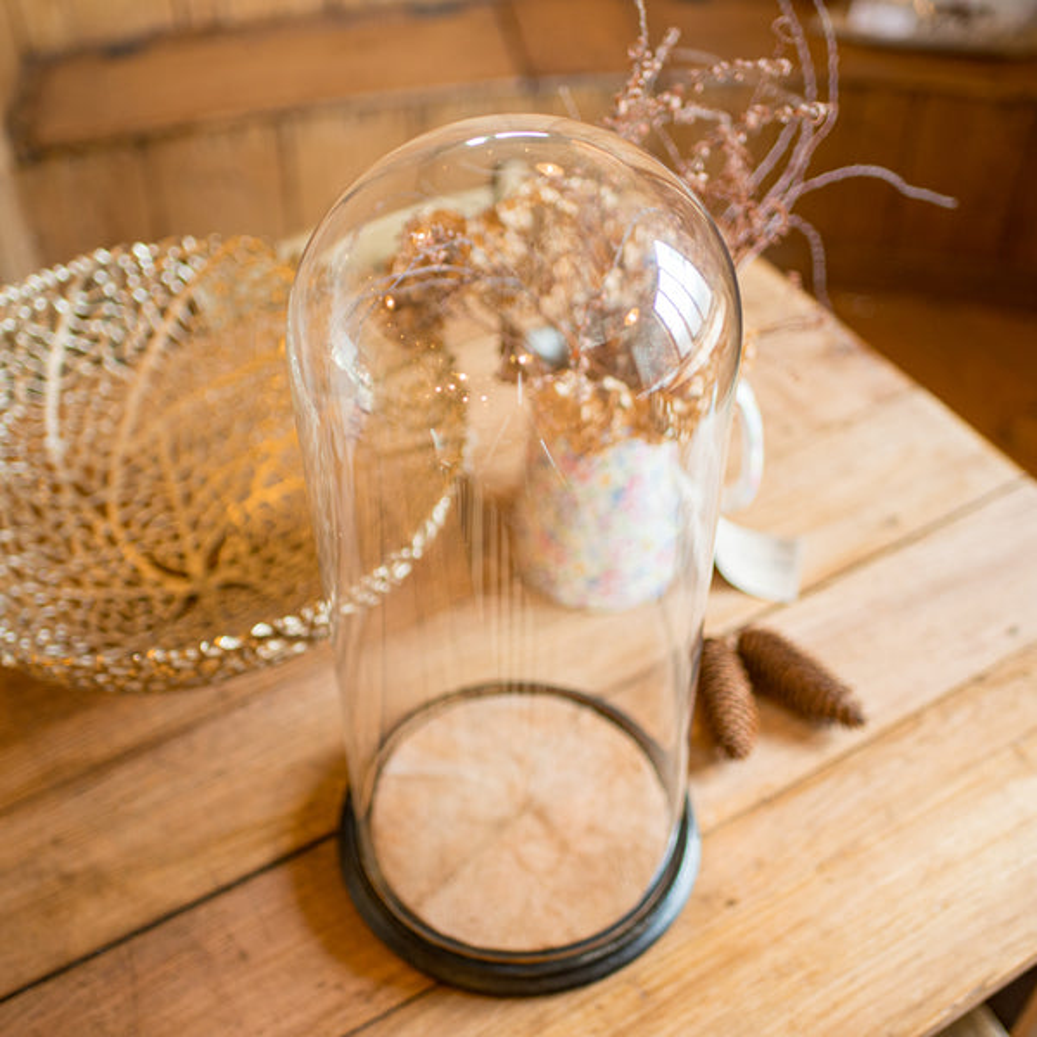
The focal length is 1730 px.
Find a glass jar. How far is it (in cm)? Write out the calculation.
Position in the image: (517, 538)
Edge pixels: (517, 116), (517, 987)
Size in the image = 987 − 116 = 871 px
Actual size ≈ 37.2 cm
Depth = focal length × actual size ÷ size in the image = 1730 × 37.2 ÷ 871 = 73.9 cm
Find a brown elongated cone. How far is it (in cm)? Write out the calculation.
Position in the image: (795, 678)
Edge pixels: (738, 638), (861, 723)
Size in the image = √((861 − 738)² + (723 − 638)²) = 150 px
Actual size ≈ 7.1 cm
Depth = focal length × actual size ÷ size in the image = 1730 × 7.1 ÷ 150 = 81.9 cm
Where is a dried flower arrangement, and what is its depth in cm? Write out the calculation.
Position in the image: (557, 296)
Edge pixels: (419, 213), (702, 410)
Size in the image = √((702 − 419)² + (410 − 213)²) = 345 px
Actual size ≈ 14.2 cm
Depth = focal length × actual size ÷ size in the image = 1730 × 14.2 ÷ 345 = 71.2 cm
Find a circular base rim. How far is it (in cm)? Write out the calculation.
Position in the image: (526, 965)
Edge pixels: (374, 930), (671, 923)
Size in the image = √((671 − 374)² + (930 − 923)²) = 297 px
Actual size ≈ 12.5 cm
Depth = focal length × actual size ÷ size in the image = 1730 × 12.5 ÷ 297 = 72.8 cm
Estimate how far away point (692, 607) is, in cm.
78.3
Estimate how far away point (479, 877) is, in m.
0.76
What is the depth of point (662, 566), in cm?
80.6
